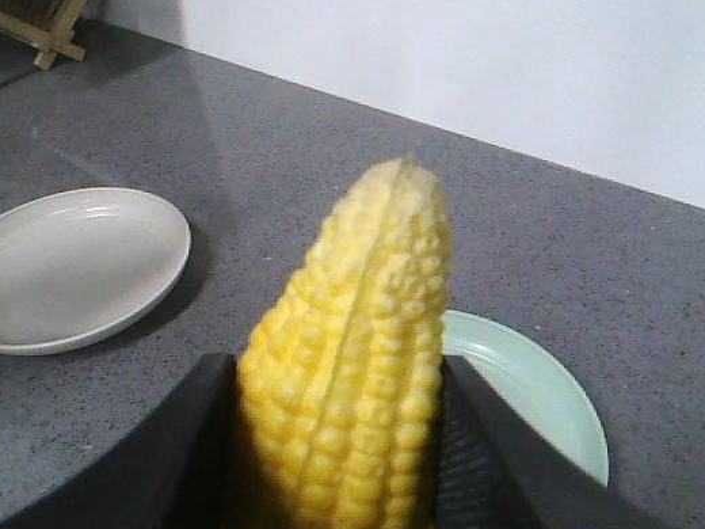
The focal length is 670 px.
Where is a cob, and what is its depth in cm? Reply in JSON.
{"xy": [331, 482], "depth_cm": 9.7}
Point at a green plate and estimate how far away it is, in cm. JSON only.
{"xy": [524, 373], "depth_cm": 43.3}
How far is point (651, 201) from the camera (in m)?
0.60
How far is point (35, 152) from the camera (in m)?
0.75
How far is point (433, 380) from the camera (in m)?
0.10
